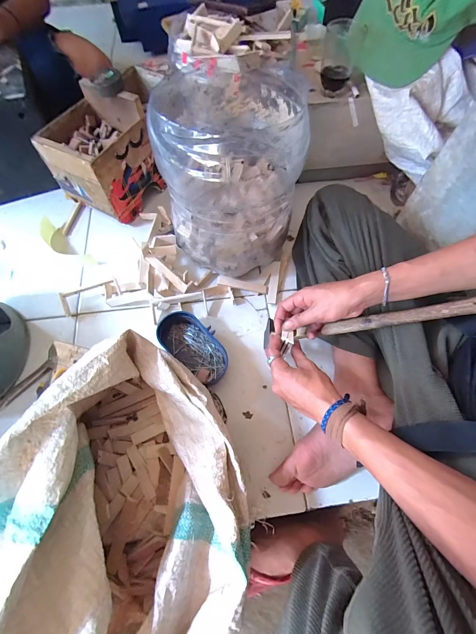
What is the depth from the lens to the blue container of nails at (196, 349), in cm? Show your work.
Edge pixels: (162, 318), (225, 373)
True size across the view ≈ 16.2 cm
Apparent size = sqrt((225 - 162)^2 + (373 - 318)^2) = 84 px
Focal length ≈ 280 px
Distance from the camera = focal length * true size / apparent size = 280 * 16.2 / 84 = 54.0 cm
